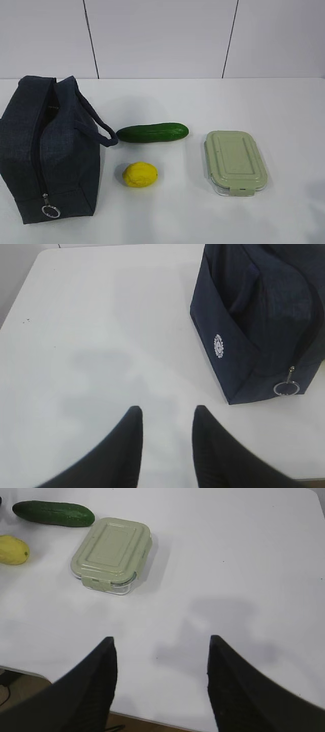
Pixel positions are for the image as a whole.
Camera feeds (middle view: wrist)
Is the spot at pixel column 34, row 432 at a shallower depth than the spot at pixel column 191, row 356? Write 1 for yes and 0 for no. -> 1
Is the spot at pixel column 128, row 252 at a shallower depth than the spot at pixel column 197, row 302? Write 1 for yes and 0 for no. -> 0
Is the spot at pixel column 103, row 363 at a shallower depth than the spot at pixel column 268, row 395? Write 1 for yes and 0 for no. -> 0
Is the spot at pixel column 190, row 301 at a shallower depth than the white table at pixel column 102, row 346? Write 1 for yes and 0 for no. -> 0
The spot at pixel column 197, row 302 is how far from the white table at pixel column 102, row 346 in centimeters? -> 17.1
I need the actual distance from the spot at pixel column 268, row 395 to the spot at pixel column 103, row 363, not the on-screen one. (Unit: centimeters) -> 24.1
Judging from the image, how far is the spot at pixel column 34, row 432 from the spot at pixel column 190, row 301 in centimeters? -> 34.1
